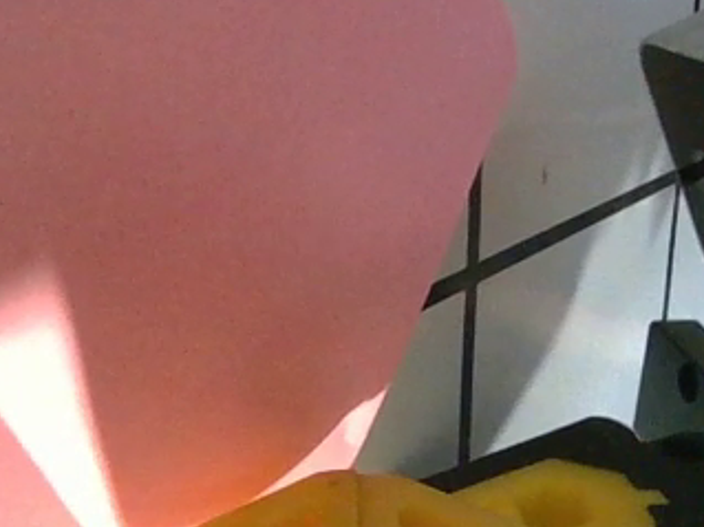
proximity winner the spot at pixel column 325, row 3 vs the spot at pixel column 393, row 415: spot at pixel column 325, row 3
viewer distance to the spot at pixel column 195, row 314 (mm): 104
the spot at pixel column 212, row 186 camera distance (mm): 102
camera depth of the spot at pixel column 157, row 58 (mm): 92
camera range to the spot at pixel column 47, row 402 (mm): 89
